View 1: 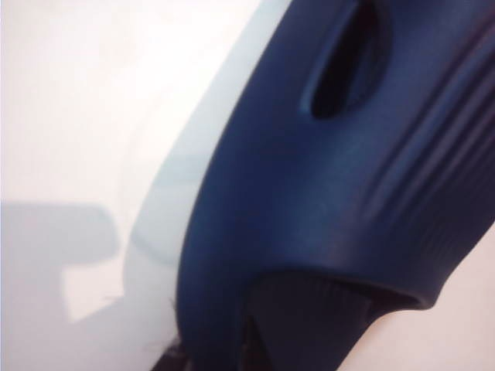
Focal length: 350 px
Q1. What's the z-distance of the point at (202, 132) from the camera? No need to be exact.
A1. I'd estimate 0.18 m.

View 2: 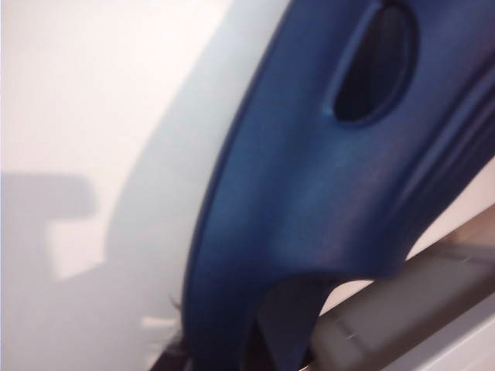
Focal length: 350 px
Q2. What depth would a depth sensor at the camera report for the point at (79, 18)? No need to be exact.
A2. About 0.20 m from the camera.

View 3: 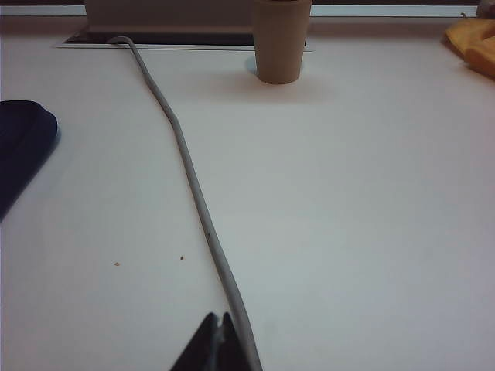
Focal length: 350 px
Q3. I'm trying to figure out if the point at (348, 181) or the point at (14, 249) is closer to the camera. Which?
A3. The point at (14, 249), it seems.

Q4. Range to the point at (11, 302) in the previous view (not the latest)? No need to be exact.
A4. 0.20 m, roughly.

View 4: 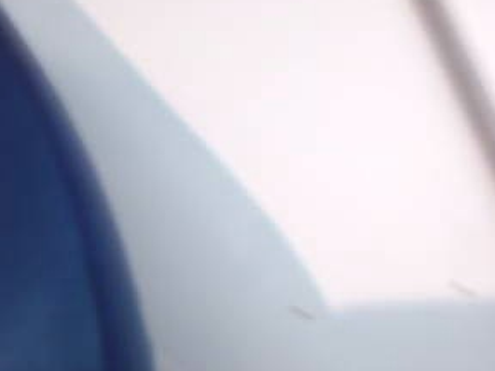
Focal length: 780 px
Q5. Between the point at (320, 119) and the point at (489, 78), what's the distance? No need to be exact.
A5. Roughly 0.05 m in a straight line.

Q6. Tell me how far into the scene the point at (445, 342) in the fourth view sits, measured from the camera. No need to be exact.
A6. About 0.20 m from the camera.

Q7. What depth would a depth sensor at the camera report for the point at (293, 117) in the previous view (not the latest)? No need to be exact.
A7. Roughly 0.37 m.

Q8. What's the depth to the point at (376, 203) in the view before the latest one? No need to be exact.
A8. Roughly 0.27 m.

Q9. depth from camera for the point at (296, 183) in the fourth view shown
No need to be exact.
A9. 0.23 m.

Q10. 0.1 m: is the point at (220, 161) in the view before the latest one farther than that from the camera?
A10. Yes

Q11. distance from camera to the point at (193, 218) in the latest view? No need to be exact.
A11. It's roughly 0.24 m from the lens.

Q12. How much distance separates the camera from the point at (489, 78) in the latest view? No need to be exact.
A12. The point at (489, 78) in the latest view sits about 0.22 m away.

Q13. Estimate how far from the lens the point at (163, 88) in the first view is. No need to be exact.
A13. Around 0.18 m.

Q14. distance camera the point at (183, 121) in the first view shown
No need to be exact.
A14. Approximately 0.18 m.

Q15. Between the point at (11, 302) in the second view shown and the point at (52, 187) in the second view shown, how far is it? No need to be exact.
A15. Around 0.07 m, point to point.

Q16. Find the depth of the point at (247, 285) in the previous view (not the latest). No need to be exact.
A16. About 0.22 m from the camera.

